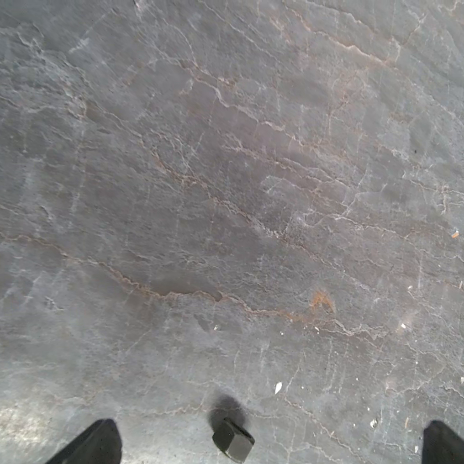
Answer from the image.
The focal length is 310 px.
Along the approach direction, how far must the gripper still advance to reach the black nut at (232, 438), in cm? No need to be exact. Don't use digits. Four centimetres
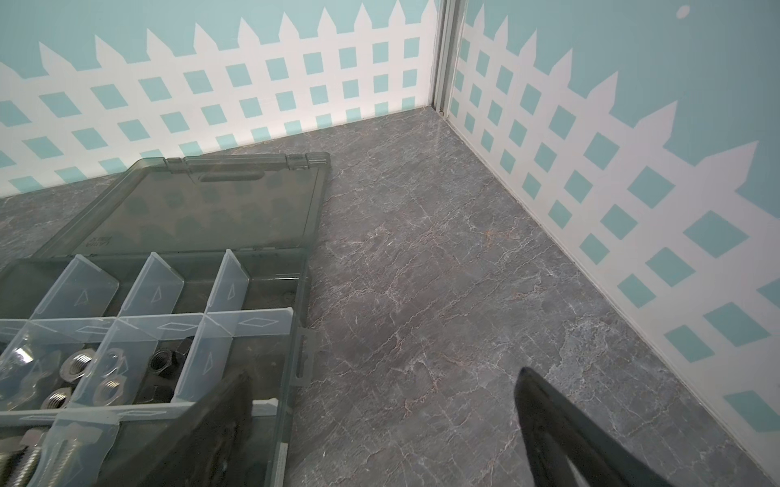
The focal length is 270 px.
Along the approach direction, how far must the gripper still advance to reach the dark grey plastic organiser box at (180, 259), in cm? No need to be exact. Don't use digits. Eighteen centimetres
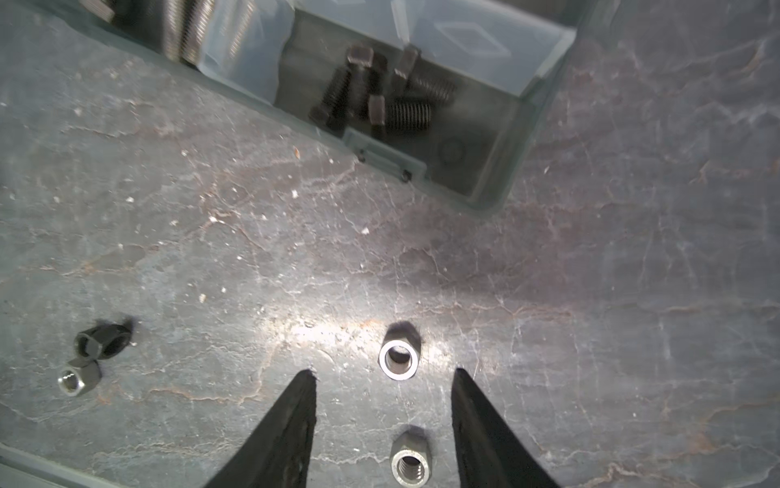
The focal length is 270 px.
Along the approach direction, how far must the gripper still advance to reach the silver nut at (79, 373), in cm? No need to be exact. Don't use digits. Eight centimetres
